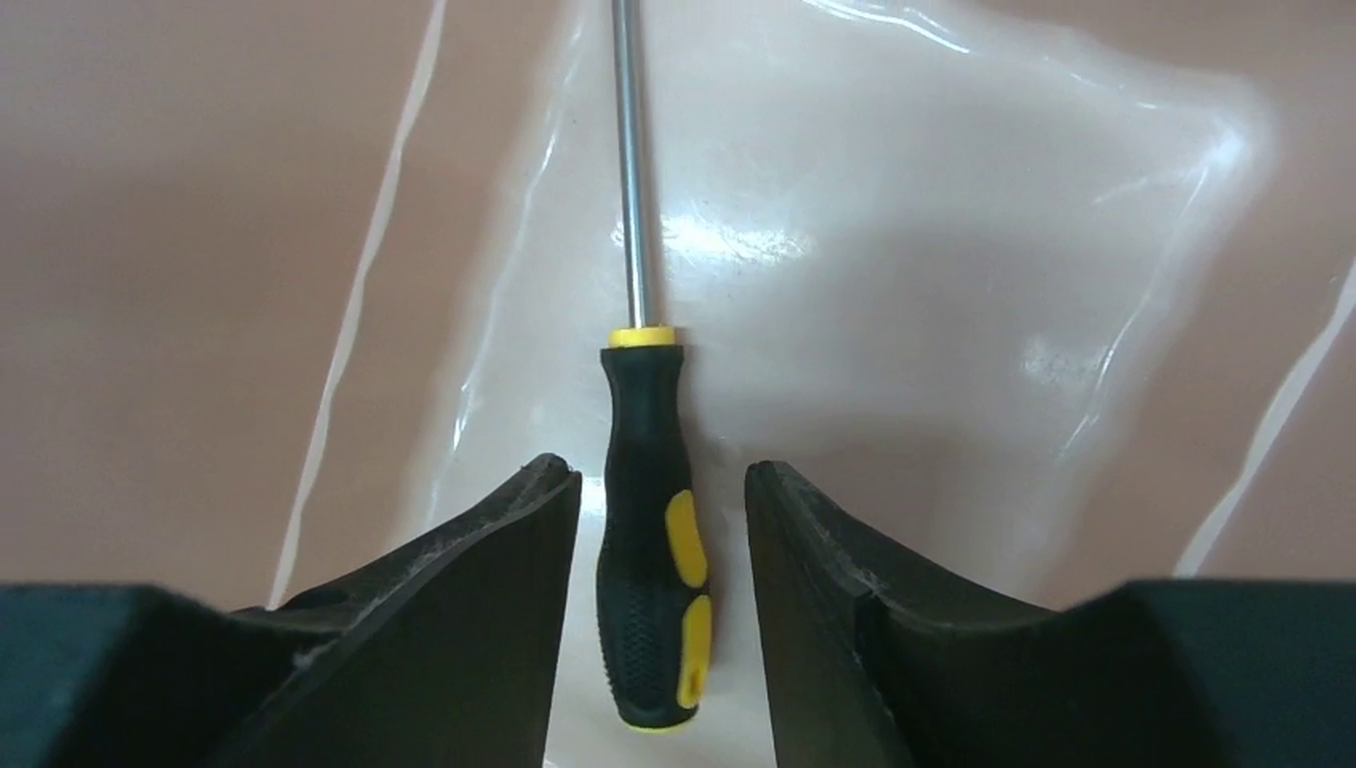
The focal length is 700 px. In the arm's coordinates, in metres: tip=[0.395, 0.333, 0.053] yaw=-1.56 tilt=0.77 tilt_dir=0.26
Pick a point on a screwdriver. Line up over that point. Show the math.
Screwdriver: pixel (648, 530)
Spot straight below the gripper: (682, 444)
Gap right in the image ≈ -0.006 m
Gap up in the image ≈ -0.019 m
Image right, in the arm's axes = (cos(yaw), sin(yaw)) = (cos(-1.56), sin(-1.56)) = (0.011, -1.000)
Image up, in the arm's axes = (-sin(yaw), cos(yaw)) = (1.000, 0.011)
Move = gap right · image right + gap up · image up = -0.006 · (0.011, -1.000) + (-0.019) · (1.000, 0.011) = (-0.019, 0.006) m
Target = tip + move = (0.395, 0.333) + (-0.019, 0.006) = (0.376, 0.339) m
Length of the move = √((-0.019)² + 0.006²) = 0.01992 m
Already lined up (within 0.02 m)? 0.01992 < 0.02, so yes
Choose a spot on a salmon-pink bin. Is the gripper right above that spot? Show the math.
Salmon-pink bin: pixel (960, 242)
Spot straight below the gripper: (682, 444)
Gap right in the image ≈ 0.065 m
Gap up in the image ≈ 0.049 m
Image right, in the arm's axes = (cos(yaw), sin(yaw)) = (cos(-1.56), sin(-1.56)) = (0.011, -1.000)
Image up, in the arm's axes = (-sin(yaw), cos(yaw)) = (1.000, 0.011)
Move = gap right · image right + gap up · image up = 0.065 · (0.011, -1.000) + 0.049 · (1.000, 0.011) = (0.050, -0.064) m
Target = tip + move = (0.395, 0.333) + (0.050, -0.064) = (0.445, 0.269) m
Length of the move = √(0.050² + (-0.064)²) = 0.081 m
Lined up (within 0.02 m)? 0.081 ≥ 0.02, so no
